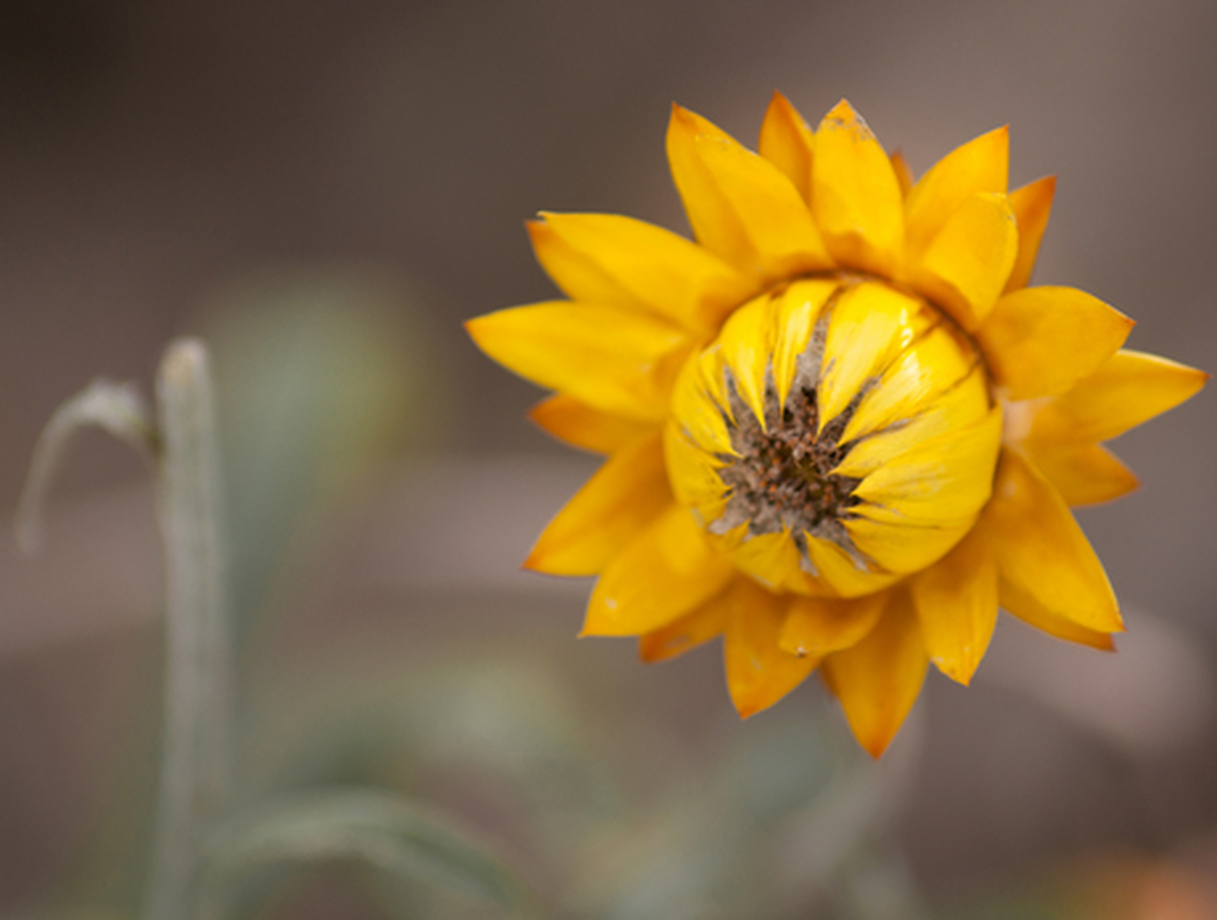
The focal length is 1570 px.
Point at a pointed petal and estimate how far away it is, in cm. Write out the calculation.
Location: (588, 352)
Endpoints: (466, 326), (675, 371)
Size in pixels = √((675 − 466)² + (371 − 326)²) = 214 px
Real size ≈ 1.3 cm
Depth = focal length × real size ÷ size in pixels = 1570 × 1.3 ÷ 214 = 9.5 cm
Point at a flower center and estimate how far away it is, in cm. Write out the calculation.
Location: (834, 437)
Endpoints: (670, 466), (996, 408)
Size in pixels = √((996 − 670)² + (466 − 408)²) = 331 px
Real size ≈ 1.8 cm
Depth = focal length × real size ÷ size in pixels = 1570 × 1.8 ÷ 331 = 8.5 cm
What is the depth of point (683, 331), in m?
0.096
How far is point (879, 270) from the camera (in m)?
0.092
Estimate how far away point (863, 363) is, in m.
0.087
